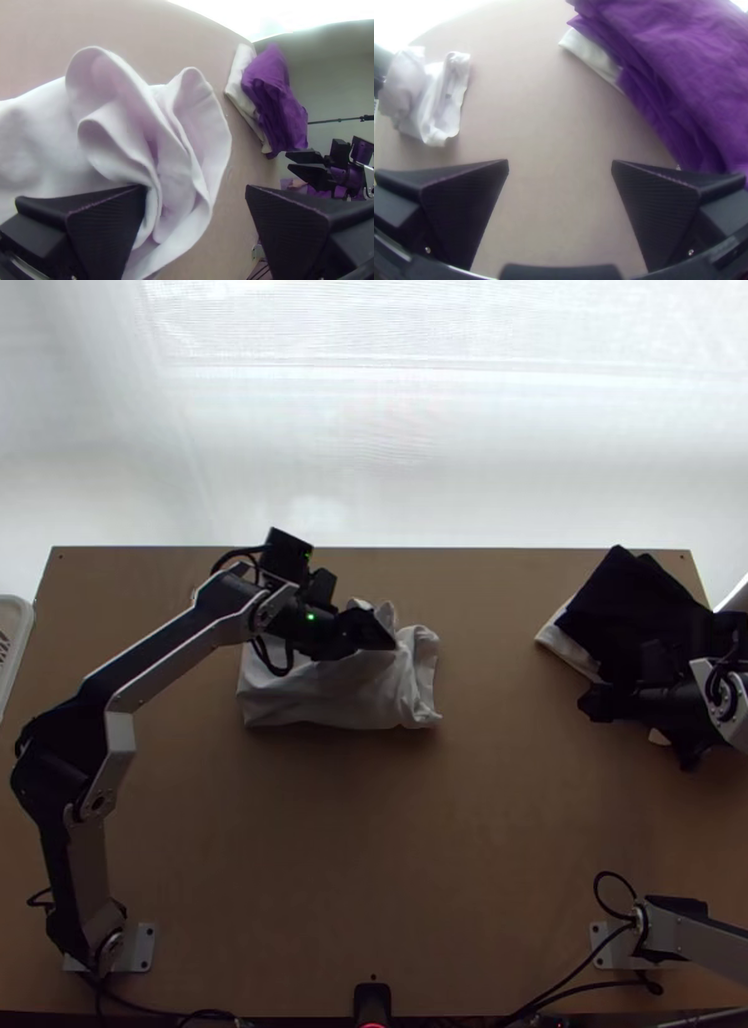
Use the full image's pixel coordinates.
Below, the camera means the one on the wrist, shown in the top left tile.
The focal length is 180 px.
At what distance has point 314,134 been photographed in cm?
105.9

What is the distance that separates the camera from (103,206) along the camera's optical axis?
62 millimetres

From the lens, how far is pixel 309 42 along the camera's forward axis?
1.004m

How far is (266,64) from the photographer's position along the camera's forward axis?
0.361m

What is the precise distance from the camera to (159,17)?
26.6 centimetres

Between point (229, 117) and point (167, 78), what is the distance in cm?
18.0

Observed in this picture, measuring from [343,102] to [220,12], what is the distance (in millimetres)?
1471

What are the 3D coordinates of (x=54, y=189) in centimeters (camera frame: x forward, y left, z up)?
(12.8, 12.3, -4.4)

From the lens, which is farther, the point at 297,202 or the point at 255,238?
the point at 255,238

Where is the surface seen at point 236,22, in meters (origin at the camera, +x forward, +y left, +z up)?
(0.632, -0.206, 0.511)

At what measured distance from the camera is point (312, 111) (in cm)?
140.7

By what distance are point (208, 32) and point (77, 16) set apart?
304 mm

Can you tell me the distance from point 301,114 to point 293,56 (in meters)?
1.209

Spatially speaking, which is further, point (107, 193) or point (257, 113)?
point (257, 113)

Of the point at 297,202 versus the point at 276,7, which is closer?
the point at 297,202

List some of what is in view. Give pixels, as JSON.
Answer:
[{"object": "t-shirt", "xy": [117, 125]}]

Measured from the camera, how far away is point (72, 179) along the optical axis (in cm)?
13.7

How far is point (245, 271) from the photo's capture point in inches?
15.98
